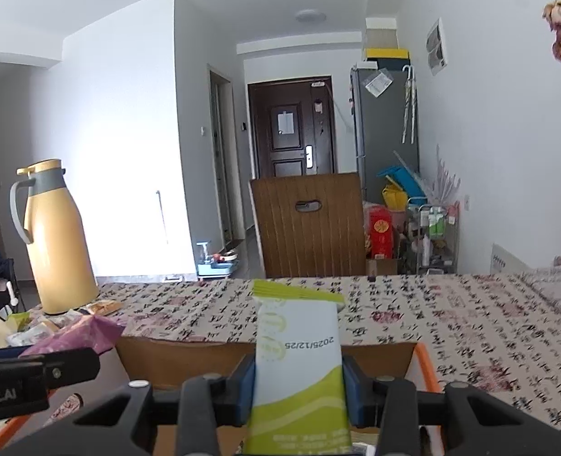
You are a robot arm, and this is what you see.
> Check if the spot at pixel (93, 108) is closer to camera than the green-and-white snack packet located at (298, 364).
no
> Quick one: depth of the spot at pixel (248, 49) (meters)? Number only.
4.182
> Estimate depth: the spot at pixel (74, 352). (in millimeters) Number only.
148
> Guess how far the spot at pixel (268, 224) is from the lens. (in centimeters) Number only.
115.5
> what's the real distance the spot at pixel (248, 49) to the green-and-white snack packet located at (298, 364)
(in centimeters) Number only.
481.0
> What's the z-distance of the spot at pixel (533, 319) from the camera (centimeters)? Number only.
38.7
